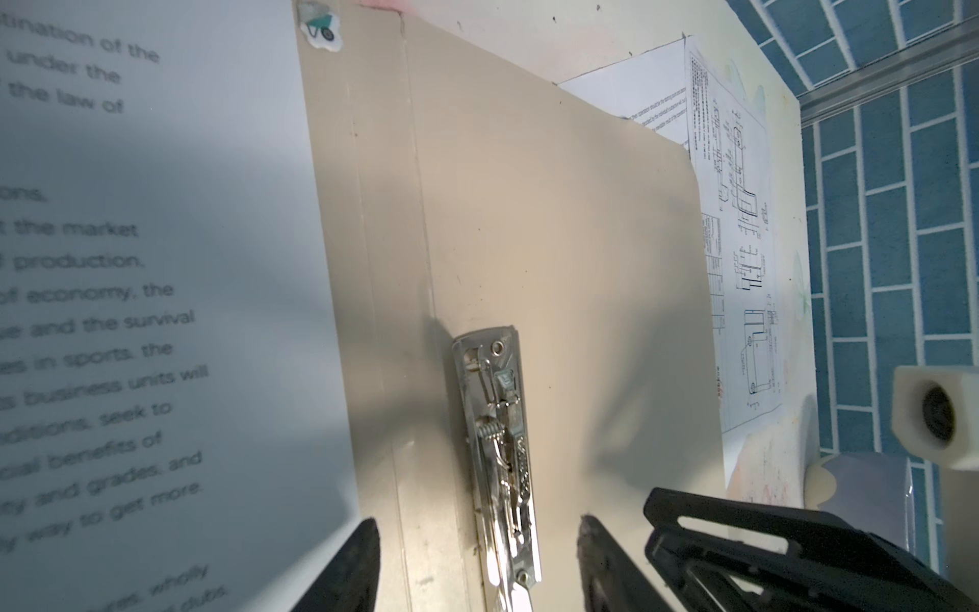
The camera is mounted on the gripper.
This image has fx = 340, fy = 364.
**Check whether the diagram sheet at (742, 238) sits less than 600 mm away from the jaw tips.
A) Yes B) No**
A

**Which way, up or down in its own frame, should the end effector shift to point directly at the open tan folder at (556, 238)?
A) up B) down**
A

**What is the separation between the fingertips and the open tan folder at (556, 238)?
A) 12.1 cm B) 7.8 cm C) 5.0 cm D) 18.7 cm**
A

